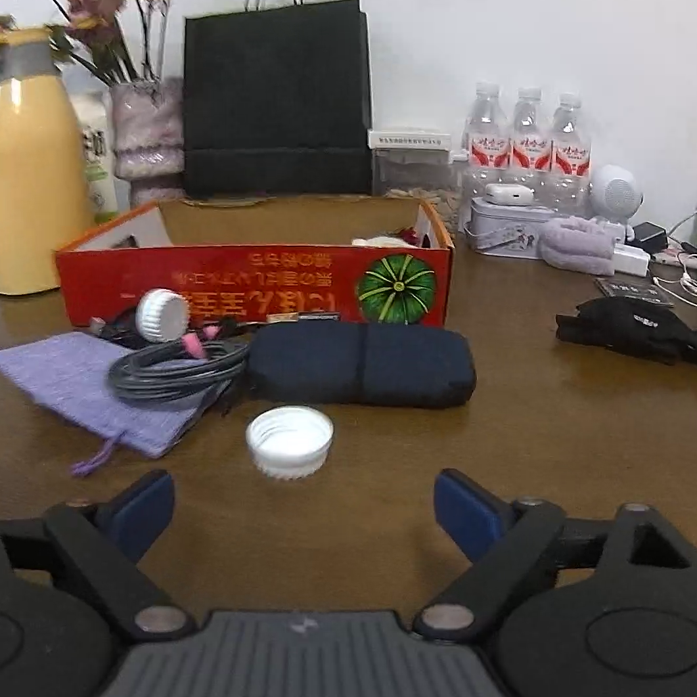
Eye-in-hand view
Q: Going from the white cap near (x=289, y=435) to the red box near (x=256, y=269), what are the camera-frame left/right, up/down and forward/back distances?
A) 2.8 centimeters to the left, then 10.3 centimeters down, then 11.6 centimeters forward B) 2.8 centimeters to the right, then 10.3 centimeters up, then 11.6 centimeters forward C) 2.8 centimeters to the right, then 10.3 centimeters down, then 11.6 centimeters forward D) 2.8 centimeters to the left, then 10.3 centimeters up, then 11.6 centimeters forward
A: D) 2.8 centimeters to the left, then 10.3 centimeters up, then 11.6 centimeters forward
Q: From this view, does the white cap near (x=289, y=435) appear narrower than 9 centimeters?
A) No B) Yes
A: B) Yes
